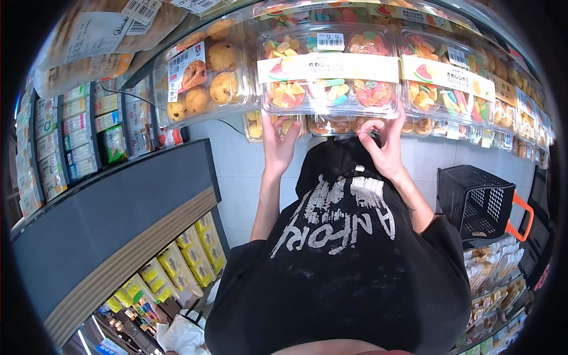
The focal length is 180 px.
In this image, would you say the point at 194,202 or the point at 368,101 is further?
the point at 194,202

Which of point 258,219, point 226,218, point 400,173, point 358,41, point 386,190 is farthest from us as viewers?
point 226,218

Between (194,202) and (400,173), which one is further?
(194,202)

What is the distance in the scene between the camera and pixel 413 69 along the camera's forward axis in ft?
0.57

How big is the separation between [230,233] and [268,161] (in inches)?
67.75

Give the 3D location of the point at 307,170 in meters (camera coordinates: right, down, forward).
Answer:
(0.066, -0.041, 0.487)

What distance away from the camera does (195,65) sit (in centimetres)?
22.1

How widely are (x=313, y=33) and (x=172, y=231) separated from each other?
1392 mm

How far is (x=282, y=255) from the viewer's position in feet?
0.78

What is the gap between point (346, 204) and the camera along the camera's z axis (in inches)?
11.33

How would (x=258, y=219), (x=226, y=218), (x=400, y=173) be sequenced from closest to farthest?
(x=400, y=173)
(x=258, y=219)
(x=226, y=218)

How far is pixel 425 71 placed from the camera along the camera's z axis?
16.6 centimetres

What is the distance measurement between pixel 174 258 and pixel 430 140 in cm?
220.4

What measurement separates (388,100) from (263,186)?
26.5 centimetres

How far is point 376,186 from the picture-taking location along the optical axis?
0.33m

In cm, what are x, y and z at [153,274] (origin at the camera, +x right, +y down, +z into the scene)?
(-100.5, 68.3, 101.0)

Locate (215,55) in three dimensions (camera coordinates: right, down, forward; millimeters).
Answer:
(-107, -204, 215)

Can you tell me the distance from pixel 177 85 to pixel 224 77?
9.8 cm

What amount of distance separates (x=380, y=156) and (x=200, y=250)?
1.73m

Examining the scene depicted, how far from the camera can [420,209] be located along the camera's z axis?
28.5cm

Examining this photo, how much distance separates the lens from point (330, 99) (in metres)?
0.25

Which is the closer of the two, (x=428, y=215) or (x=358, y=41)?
(x=358, y=41)

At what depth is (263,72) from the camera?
0.809 ft
